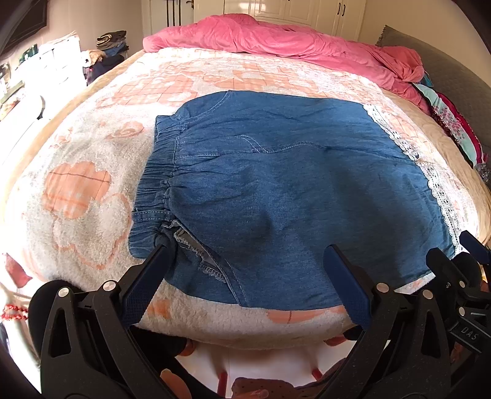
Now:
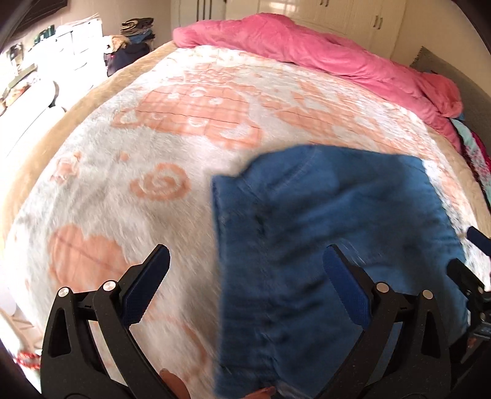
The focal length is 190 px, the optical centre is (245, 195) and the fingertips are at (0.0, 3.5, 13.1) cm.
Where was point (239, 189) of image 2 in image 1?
[170, 119]
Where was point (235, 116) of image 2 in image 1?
[181, 89]
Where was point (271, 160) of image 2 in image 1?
[194, 102]
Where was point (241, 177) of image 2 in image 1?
[173, 114]
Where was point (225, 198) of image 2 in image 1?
[161, 125]
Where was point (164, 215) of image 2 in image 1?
[124, 143]
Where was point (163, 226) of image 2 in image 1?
[122, 147]
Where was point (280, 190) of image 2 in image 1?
[199, 117]
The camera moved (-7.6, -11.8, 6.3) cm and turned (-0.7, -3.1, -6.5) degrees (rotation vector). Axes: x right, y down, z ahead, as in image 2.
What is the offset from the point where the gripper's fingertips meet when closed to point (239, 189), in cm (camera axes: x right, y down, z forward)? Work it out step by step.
In image 1: (170, 119)
Lens distortion: too large to triangulate
Depth by eye ≈ 18.2 cm
Right of the camera = (x - centre x) × depth / focal length = (239 - 245) × 18.2 / 190 = -0.6 cm
Down from the camera = (y - centre y) × depth / focal length = (189 - 195) × 18.2 / 190 = -0.6 cm
From the fingertips = (right, down, depth) - fingertips = (-0.6, -0.6, 18.2) - (0.0, 3.5, 13.1) = (-0.6, -4.1, 5.1) cm
Is that point where the fingertips would close? no
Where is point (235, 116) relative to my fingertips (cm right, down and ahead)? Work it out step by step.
In image 1: (181, 89)
Lens distortion: too large to triangulate
Depth by eye ≈ 28.2 cm
Right of the camera ≈ -1.5 cm
Down from the camera ≈ -12.5 cm
From the fingertips = (right, down, depth) - fingertips = (-1.5, -12.5, 28.2) - (0.0, 3.5, 13.1) = (-1.5, -16.0, 15.1) cm
Is that point where the fingertips would close? no
